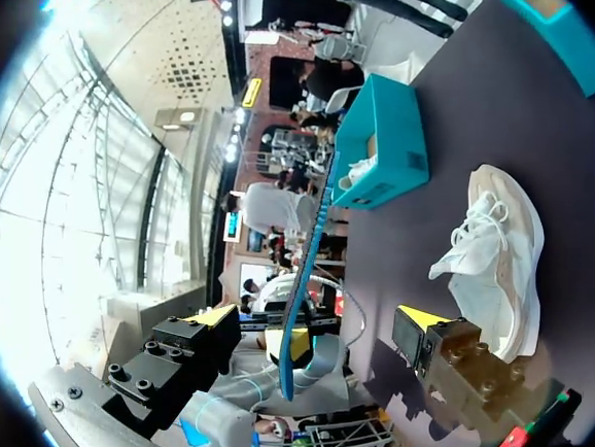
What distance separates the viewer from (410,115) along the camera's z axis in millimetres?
442

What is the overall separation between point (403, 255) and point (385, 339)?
0.832 ft

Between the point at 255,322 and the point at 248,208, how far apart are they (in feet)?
6.295

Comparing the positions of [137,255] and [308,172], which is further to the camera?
[137,255]

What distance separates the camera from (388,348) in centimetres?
49.5

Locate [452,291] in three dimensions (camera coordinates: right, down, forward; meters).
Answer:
(0.185, 0.082, 0.203)

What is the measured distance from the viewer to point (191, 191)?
6.360 meters

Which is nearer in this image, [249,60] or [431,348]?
[431,348]

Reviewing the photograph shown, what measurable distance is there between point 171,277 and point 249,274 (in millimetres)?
2678

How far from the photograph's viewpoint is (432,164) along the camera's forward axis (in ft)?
1.341

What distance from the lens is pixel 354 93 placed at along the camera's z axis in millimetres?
1707

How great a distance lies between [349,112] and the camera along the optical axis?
0.651 m

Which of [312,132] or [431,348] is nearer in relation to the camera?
[431,348]

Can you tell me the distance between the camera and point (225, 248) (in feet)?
23.523

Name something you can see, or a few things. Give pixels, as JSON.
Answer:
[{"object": "insole", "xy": [309, 271]}]

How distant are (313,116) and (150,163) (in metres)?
5.177

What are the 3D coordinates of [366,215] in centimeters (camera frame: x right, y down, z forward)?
(26.0, -3.0, 78.6)

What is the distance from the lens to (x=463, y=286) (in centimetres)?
19.5
